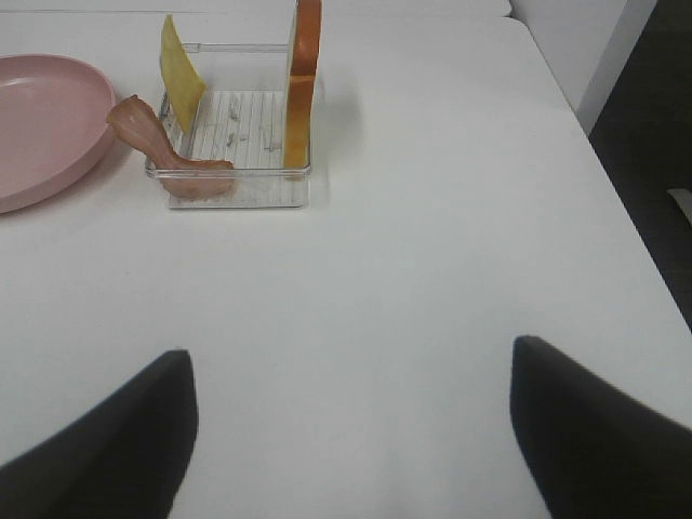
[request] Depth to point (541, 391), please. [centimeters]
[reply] approx. 10 cm
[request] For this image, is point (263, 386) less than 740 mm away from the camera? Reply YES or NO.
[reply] YES
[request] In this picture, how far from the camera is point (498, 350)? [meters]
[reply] approx. 0.39 m
